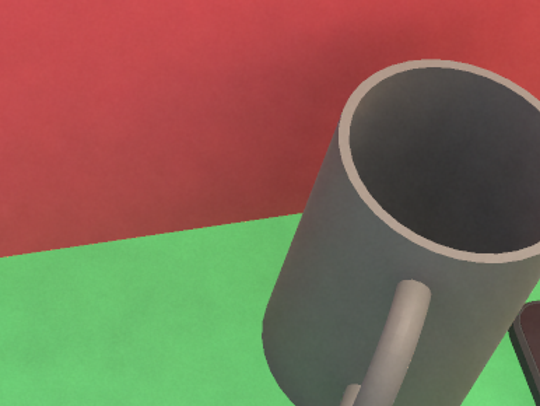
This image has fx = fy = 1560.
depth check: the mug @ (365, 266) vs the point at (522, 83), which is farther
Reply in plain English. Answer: The point at (522, 83), by depth.
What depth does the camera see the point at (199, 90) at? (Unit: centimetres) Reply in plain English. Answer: Roughly 46.1 centimetres from the viewpoint.
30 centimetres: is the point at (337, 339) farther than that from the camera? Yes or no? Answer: Yes
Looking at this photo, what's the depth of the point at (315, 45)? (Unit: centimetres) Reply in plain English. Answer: It's 46.2 centimetres away.
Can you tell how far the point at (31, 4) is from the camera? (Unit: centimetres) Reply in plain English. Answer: The camera is 40.9 centimetres from the point at (31, 4).
